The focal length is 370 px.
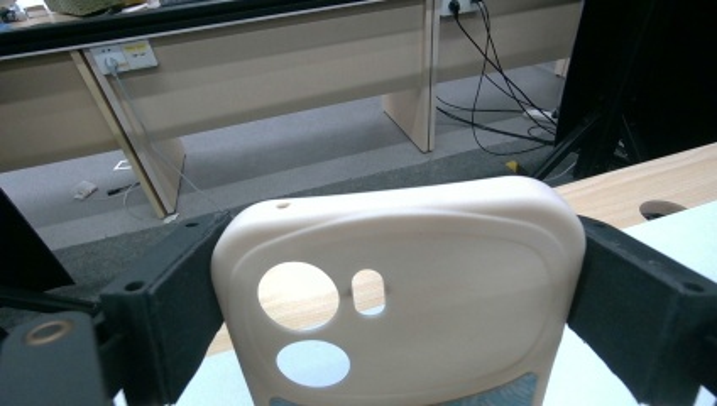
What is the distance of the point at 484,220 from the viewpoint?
0.247ft

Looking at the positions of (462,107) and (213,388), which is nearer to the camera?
(213,388)

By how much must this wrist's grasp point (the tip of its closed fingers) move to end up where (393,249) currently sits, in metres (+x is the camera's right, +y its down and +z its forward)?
(-0.002, 0.002, -0.037)

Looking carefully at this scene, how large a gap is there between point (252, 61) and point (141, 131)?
51.2cm

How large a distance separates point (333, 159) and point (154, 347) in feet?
5.862

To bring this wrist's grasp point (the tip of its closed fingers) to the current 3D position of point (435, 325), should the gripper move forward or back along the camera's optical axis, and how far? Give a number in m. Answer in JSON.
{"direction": "back", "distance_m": 0.029}

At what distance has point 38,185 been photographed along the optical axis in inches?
76.45

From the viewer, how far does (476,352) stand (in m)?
0.087

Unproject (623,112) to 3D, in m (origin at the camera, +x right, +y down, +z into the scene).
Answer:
(0.888, -0.305, 1.217)

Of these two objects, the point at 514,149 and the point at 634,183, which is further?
the point at 514,149

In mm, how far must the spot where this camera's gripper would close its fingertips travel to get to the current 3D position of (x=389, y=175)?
1565

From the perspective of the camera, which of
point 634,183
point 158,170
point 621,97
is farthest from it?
point 158,170

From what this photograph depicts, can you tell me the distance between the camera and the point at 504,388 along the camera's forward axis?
92 millimetres

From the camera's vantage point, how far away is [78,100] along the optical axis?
1.270 m

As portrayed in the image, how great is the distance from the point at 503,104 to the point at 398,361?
7.218ft

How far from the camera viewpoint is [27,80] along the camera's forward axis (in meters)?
1.199

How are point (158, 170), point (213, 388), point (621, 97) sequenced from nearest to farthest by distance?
point (213, 388) < point (621, 97) < point (158, 170)

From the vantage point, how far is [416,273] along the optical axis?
0.260 feet

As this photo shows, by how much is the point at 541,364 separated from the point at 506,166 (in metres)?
1.650

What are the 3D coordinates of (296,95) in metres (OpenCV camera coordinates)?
(-0.247, -0.437, 1.481)

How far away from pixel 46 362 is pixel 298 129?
7.107 ft

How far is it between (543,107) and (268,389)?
2.215 m

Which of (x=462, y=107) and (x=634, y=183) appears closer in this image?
(x=634, y=183)

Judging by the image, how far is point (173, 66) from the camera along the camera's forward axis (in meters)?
1.294

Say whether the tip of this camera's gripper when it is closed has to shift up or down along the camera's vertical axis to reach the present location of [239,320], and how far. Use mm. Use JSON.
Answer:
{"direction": "down", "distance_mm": 19}

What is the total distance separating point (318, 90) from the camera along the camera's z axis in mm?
1490

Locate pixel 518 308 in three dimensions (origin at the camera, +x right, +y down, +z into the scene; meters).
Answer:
(0.037, 0.024, 0.083)
